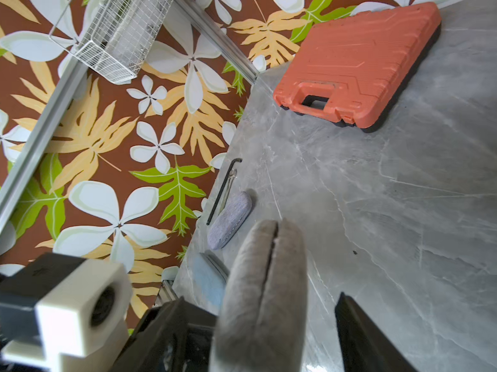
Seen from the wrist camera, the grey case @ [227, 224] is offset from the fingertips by 6.8 centimeters to the left.
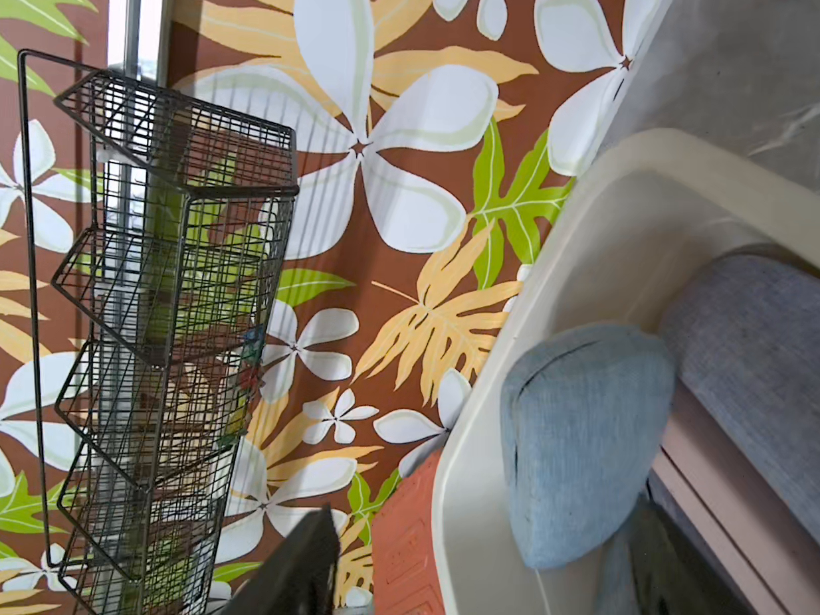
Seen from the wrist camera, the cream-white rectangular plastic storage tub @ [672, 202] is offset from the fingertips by 7.8 centimeters to the right.
